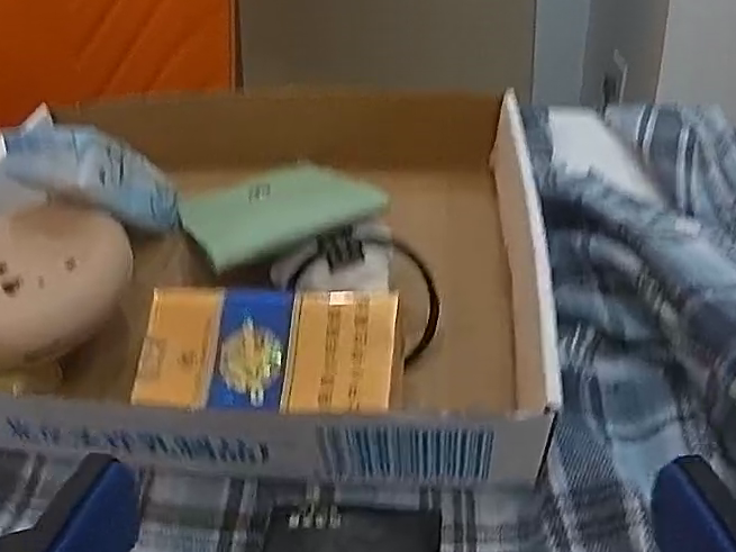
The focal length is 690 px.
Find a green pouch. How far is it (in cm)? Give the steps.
Position in the image: (284, 214)
Edges: (189, 236), (379, 188)
Apparent size = sqrt((379 - 189)**2 + (236 - 188)**2) = 196 px
Physical size ~ 7.6 cm
Distance from the camera = focal length * physical size / apparent size = 690 * 7.6 / 196 = 26.8 cm
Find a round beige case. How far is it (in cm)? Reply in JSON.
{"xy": [32, 287], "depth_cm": 22.1}
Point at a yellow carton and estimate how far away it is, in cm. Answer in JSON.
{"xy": [267, 351], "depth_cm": 21.3}
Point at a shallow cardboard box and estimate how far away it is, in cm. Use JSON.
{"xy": [397, 450], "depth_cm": 18.9}
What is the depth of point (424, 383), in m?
0.237
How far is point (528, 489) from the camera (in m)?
0.201
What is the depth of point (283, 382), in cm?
20.7
